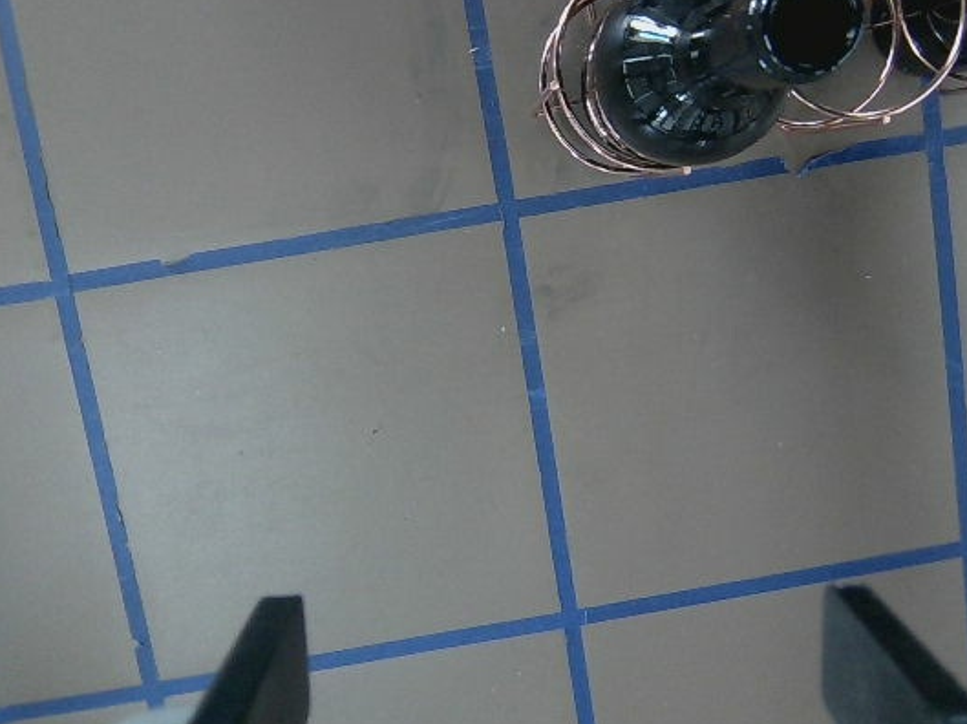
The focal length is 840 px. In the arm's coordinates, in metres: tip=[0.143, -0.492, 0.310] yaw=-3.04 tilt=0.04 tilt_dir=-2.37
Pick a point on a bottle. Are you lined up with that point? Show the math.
Bottle: pixel (701, 50)
Where the gripper would land: (504, 361)
Error right in the image ≈ 0.057 m
Error up in the image ≈ 0.127 m
Image right, in the arm's axes = (cos(yaw), sin(yaw)) = (cos(-3.04), sin(-3.04)) = (-0.995, -0.101)
Image up, in the arm's axes = (-sin(yaw), cos(yaw)) = (0.101, -0.995)
Move = error right × image right + error up × image up = 0.057 × (-0.995, -0.101) + 0.127 × (0.101, -0.995) = (-0.044, -0.132) m
New position = tip + move = (0.143, -0.492) + (-0.044, -0.132) = (0.099, -0.624) m
Distance to move = √((-0.044)² + (-0.132)²) = 0.139 m
Lined up (within 0.02 m)? 0.139 ≥ 0.02, so no
